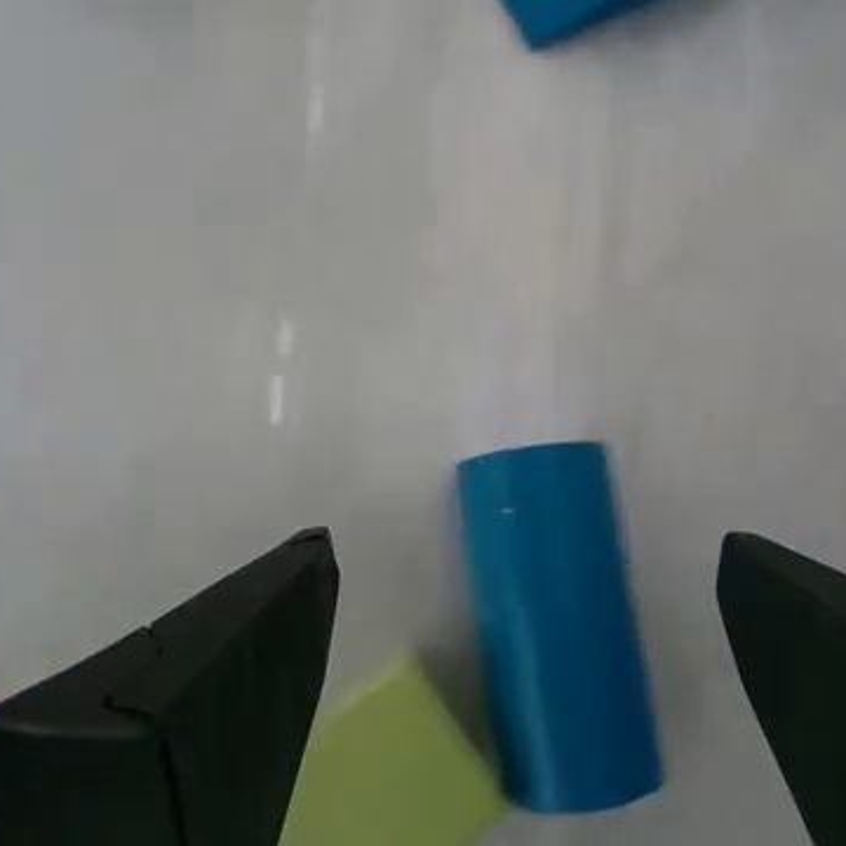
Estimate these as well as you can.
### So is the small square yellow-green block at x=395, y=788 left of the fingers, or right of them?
Left.

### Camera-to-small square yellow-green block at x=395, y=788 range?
12.0 centimetres.

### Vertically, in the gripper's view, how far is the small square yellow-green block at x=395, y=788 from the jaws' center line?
Down by 3.9 centimetres.

